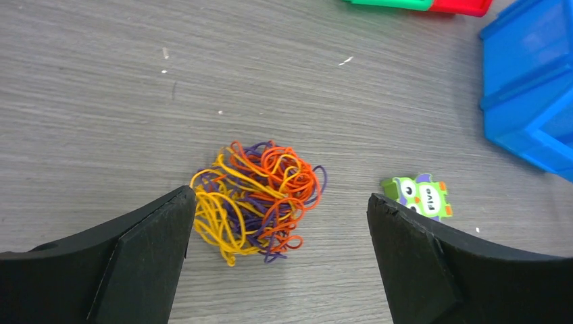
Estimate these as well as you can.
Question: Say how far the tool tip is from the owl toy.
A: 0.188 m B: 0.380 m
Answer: A

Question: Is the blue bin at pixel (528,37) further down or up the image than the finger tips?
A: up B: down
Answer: A

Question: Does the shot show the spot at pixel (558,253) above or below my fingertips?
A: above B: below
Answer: B

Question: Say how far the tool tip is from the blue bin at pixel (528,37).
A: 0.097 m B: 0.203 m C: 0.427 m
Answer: C

